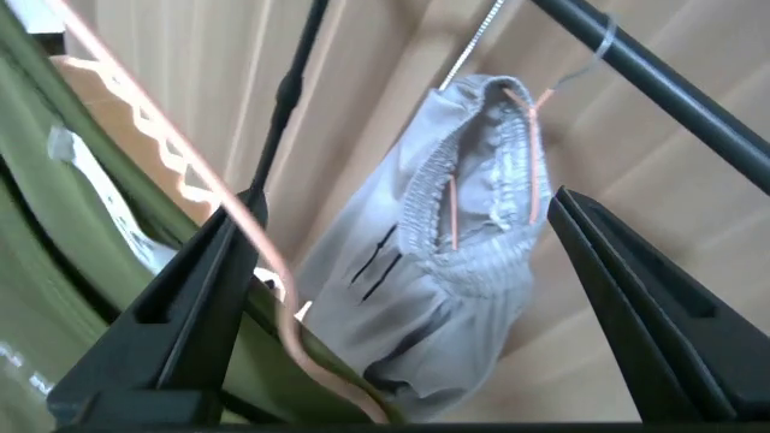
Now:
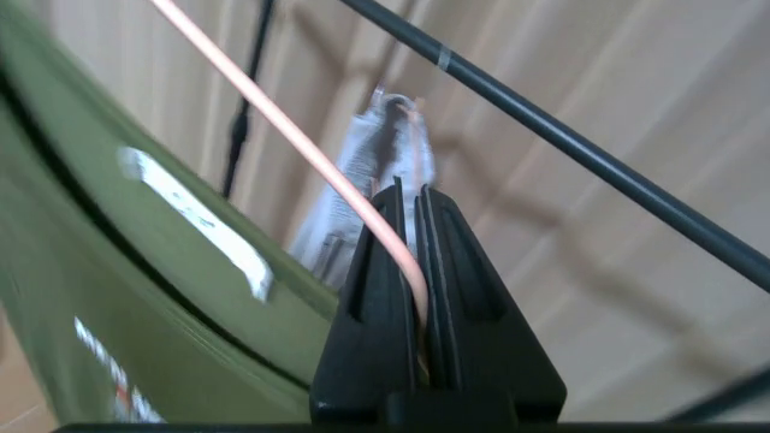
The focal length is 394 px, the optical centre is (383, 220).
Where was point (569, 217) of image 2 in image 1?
[689, 246]
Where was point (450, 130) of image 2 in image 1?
[554, 123]
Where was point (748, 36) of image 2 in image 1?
out of view
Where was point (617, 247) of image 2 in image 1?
[749, 292]
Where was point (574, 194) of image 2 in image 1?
[704, 220]
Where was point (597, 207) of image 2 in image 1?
[734, 241]
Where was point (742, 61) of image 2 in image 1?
out of view
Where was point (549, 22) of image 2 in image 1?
out of view
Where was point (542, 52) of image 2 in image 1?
[716, 29]
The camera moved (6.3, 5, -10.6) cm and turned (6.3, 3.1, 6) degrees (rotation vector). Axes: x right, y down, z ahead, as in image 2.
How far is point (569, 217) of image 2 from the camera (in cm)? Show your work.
In image 1: (689, 246)
Lens distortion: small
Without the rotation = (689, 246) rotated by (-6.3, -3.1, -6) degrees = (662, 258)
Disparity in x = 662 - 569 = 93 px
Pixels from centre = 662 - 383 = 279 px
Depth = (focal length * move right - pixels from centre * move ahead) / disparity = (394 * 6.3 - 279 * (-10.6)) / 93 = (2482.2 - (-2957.4)) / 93 = 5439.6 / 93 = 58.5 cm
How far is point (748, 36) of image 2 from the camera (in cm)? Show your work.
In image 1: out of view, so can't triangulate
Depth by eye ≈ 40.6 cm
